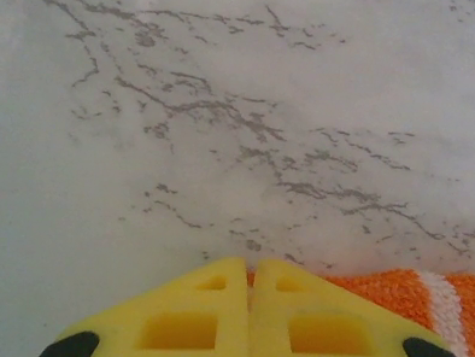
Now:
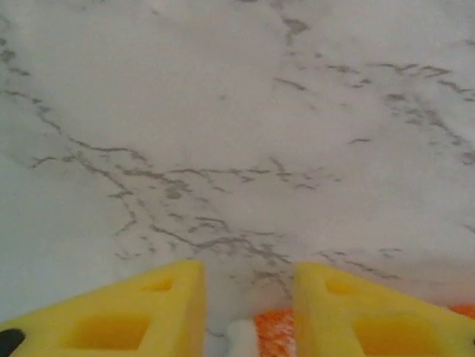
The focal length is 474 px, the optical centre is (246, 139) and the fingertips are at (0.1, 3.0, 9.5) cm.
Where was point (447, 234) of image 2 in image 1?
[468, 121]
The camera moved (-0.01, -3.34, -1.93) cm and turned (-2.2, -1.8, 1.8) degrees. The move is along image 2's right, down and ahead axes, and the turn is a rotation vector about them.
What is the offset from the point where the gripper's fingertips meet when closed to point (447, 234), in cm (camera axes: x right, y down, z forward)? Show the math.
Match in image 1: (468, 121)
Lens distortion: small
With the camera's turn undone = (468, 121) rotated by (2.2, 1.8, -1.8) degrees = (486, 95)
Shift in y = 95 - 234 = -139 px
Pixels from centre = 95 - 139 = -44 px
Depth = (focal length * move down - pixels from centre * move ahead) / shift = (474 * (-3.34) - (-44) * (-1.93)) / (-139) = (-1583.16 - 84.92) / (-139) = -1668.08 / (-139) = 12.0 cm
Right of the camera = (x - centre x) * depth / focal length = (447 - 246) * 12.0 / 474 = 5.1 cm
Down from the camera = (y - centre y) * depth / focal length = (234 - 139) * 12.0 / 474 = 2.4 cm
Offset = (right, down, depth) - fingertips = (5.1, 2.4, 12.0) - (0.1, 3.0, 9.5) = (5.0, -0.6, 2.5) cm
Between the fingers? no
